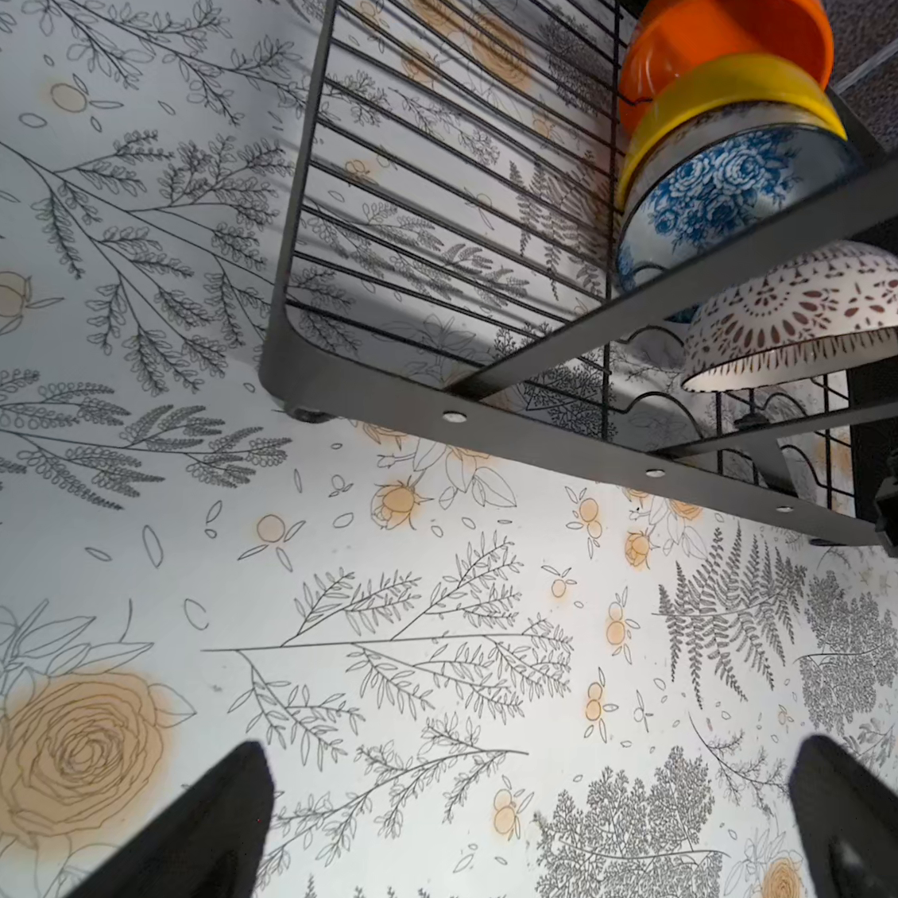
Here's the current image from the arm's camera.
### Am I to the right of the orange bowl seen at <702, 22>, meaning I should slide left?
No.

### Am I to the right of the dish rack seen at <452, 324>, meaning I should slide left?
Yes.

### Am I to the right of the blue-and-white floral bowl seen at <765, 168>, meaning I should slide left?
No.

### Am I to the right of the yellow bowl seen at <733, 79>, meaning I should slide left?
No.

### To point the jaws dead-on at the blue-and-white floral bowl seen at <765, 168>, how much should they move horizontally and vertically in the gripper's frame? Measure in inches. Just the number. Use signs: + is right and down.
3.8, -3.5

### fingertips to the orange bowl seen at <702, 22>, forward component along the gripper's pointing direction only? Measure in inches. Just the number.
10.9

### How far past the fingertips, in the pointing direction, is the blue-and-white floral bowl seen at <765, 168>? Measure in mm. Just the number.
183

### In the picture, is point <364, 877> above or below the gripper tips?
Below.

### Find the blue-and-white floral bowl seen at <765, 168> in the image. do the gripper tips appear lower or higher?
Lower.

